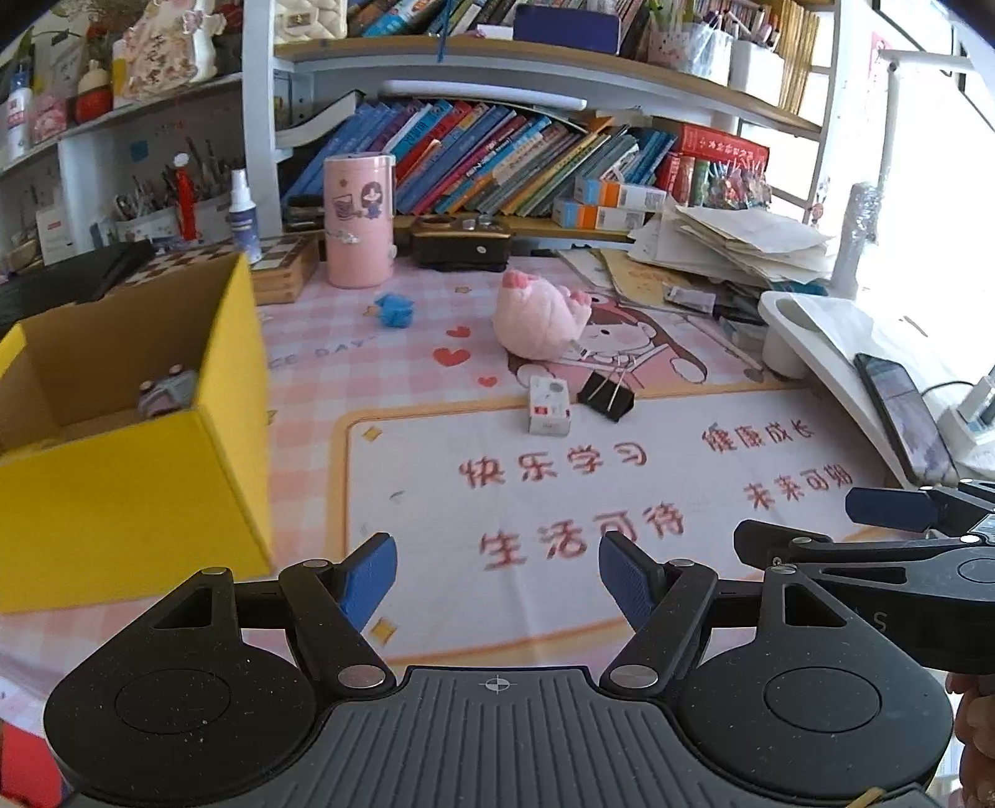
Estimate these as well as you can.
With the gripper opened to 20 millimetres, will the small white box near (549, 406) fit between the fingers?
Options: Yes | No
No

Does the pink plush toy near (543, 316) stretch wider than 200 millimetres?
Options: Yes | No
No

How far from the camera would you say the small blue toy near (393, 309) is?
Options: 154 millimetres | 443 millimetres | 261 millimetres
443 millimetres

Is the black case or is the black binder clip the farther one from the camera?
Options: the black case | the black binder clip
the black case

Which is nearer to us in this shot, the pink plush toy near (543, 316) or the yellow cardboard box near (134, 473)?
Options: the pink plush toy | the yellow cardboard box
the yellow cardboard box

